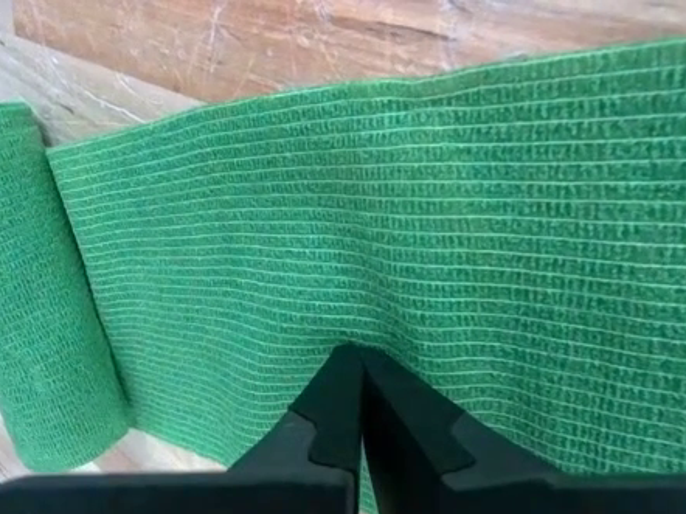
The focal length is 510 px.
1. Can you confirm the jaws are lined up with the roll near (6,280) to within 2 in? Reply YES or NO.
NO
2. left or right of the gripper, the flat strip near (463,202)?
right
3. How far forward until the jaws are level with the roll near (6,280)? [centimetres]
2.8
